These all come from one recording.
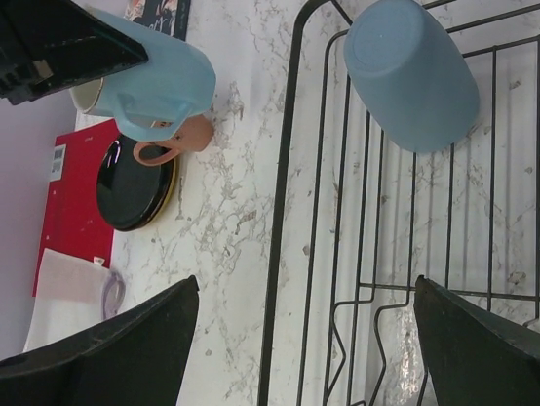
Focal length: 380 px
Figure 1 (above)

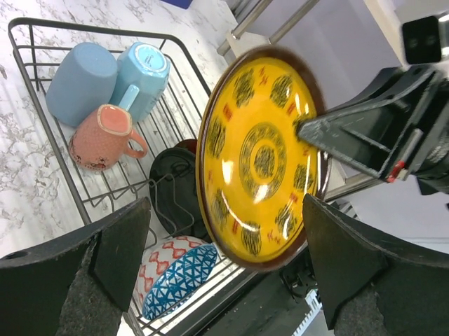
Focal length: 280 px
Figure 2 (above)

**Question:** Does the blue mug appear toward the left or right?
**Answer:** left

